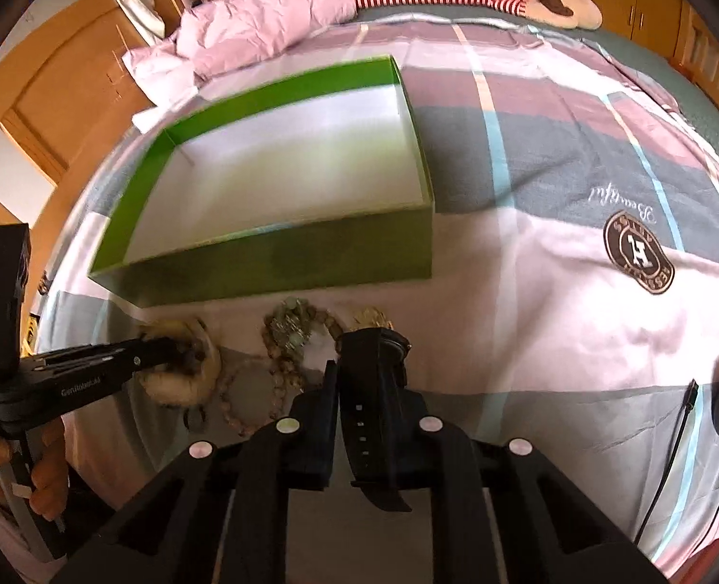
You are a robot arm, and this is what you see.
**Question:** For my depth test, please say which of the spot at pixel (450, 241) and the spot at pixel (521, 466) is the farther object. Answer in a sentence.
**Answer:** I think the spot at pixel (450, 241).

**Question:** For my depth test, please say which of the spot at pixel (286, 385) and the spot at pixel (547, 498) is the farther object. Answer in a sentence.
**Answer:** I think the spot at pixel (286, 385).

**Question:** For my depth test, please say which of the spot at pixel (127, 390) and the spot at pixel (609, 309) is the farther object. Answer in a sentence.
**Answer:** I think the spot at pixel (127, 390).

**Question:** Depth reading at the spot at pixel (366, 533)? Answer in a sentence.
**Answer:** I'd say 0.127 m.

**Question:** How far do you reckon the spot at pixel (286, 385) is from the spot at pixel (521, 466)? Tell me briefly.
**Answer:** approx 0.150 m

